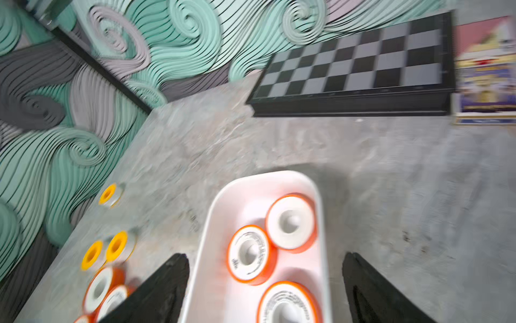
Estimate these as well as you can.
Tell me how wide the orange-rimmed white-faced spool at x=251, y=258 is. 2.9 inches
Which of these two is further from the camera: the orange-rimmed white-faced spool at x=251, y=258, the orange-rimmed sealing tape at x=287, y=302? the orange-rimmed white-faced spool
